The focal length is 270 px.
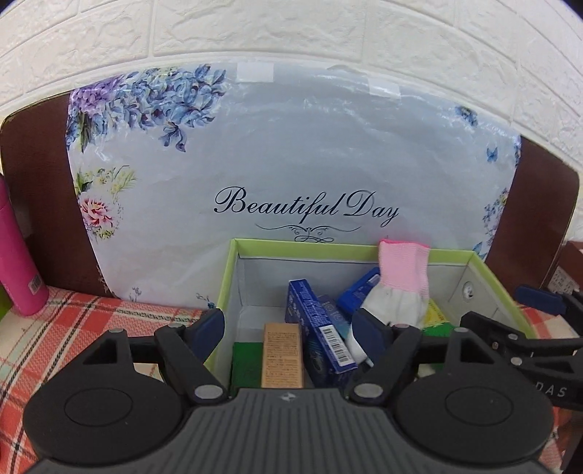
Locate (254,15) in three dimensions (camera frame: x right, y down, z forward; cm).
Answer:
(-2.9, -20.0, 17.0)

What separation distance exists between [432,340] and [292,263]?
189mm

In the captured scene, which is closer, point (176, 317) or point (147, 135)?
point (147, 135)

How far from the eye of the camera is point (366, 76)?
0.622 feet

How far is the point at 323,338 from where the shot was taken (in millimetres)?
206

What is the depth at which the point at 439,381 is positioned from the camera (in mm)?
58

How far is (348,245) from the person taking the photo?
262 millimetres

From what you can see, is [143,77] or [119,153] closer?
[143,77]

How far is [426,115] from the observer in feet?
0.652

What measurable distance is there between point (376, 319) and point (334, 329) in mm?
98

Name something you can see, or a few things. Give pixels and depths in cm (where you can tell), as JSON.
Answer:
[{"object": "tan carton", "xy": [281, 355], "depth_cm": 20.2}, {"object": "pink flask", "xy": [16, 256]}]

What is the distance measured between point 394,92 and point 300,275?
198 millimetres

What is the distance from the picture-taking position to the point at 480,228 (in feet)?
0.853

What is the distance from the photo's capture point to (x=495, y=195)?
0.239 metres

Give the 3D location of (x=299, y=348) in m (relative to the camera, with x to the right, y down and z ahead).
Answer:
(0.010, 0.082, 0.208)

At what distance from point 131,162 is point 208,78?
10.2 cm

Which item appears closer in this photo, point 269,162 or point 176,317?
point 269,162

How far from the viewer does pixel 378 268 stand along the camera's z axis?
26.7 cm
